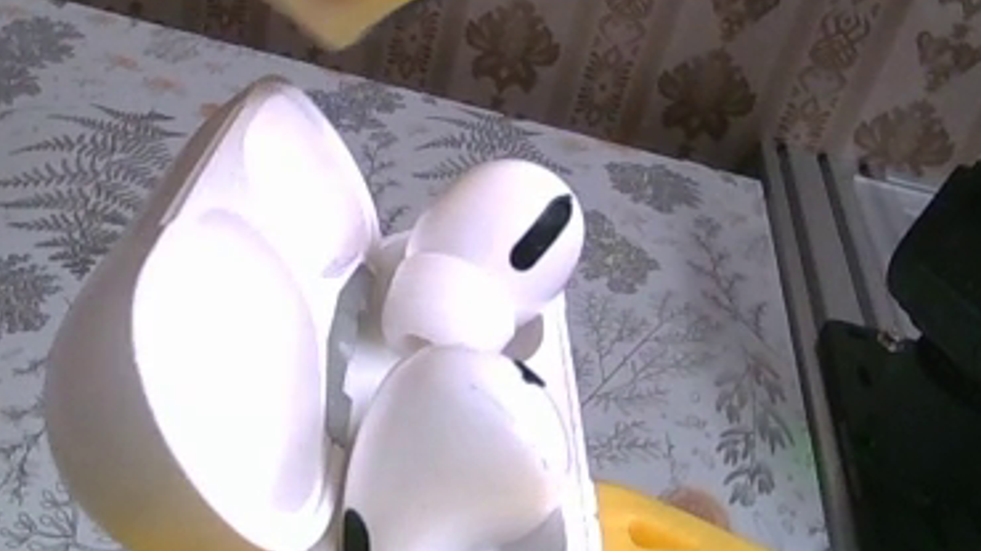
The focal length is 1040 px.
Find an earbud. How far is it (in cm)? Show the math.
Position in the image: (457, 462)
Edge pixels: (352, 449), (549, 514)
Apparent size = √((549 − 352)² + (514 − 449)²) = 207 px
Physical size ≈ 1.5 cm
Distance = focal length × physical size ÷ apparent size = 1040 × 1.5 ÷ 207 = 7.5 cm
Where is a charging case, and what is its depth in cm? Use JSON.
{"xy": [224, 358], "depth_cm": 7.0}
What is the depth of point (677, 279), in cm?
56.7
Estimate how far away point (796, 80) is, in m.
0.71
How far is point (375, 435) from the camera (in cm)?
7.6
